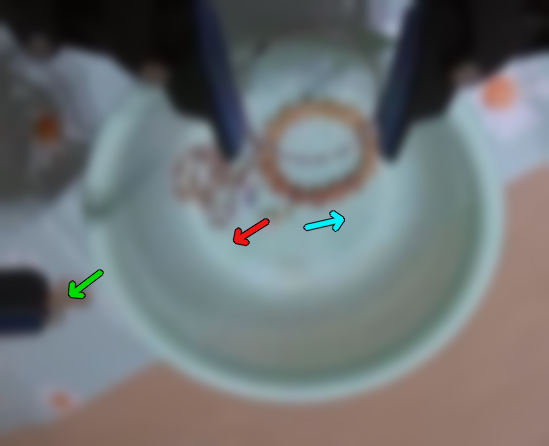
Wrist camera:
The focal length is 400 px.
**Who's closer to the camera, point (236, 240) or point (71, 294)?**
point (71, 294)

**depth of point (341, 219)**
roughly 25.8cm

